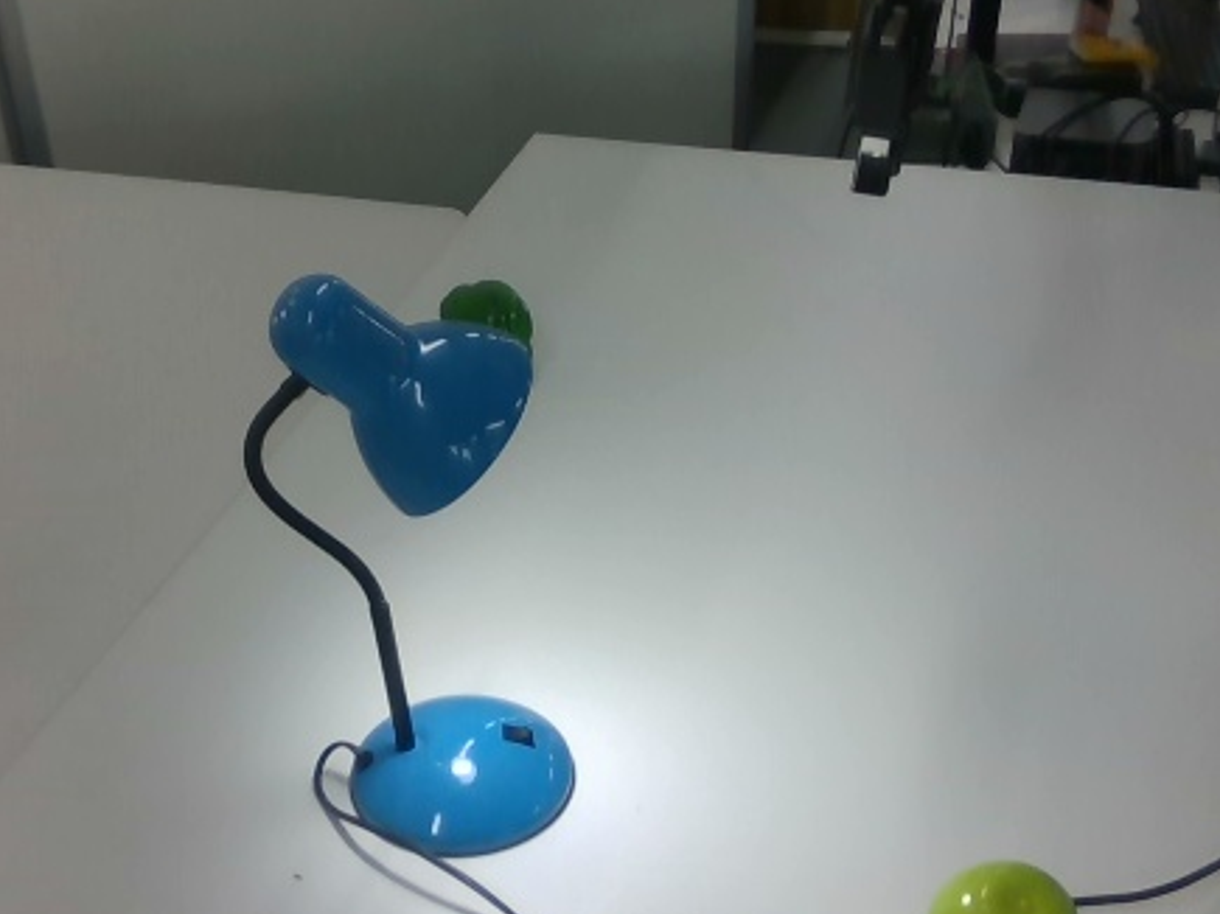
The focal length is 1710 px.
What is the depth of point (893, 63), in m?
0.946
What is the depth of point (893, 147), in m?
1.008
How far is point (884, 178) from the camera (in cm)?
101.9
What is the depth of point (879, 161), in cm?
100.8
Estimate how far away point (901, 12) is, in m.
0.957
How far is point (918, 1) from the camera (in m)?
0.953
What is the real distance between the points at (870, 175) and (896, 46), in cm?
9.2
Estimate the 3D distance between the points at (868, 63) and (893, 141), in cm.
6.7
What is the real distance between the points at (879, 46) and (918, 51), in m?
0.047
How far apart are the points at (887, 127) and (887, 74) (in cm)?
3.1
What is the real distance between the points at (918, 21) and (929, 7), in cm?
3.7
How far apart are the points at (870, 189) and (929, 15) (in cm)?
10.4
